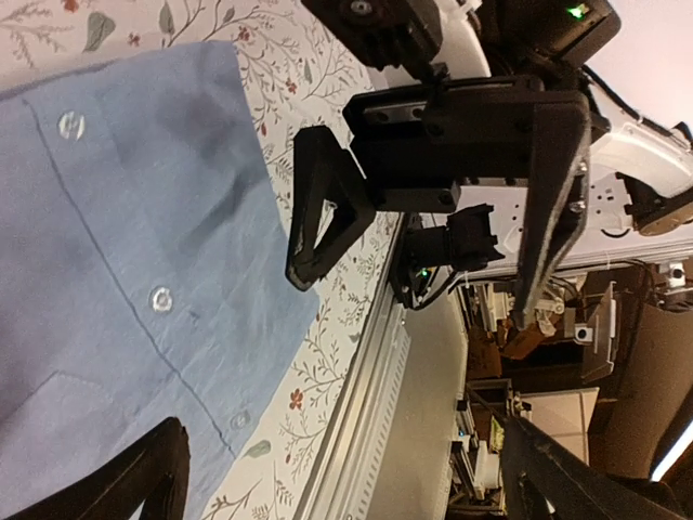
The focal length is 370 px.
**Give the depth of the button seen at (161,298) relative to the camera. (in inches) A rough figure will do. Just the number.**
6

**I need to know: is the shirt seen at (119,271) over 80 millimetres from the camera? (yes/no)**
Yes

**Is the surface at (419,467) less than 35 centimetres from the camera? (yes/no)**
No

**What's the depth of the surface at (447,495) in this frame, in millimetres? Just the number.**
670

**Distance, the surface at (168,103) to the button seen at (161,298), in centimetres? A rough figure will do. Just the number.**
10

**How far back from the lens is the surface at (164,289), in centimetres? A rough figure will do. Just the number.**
16

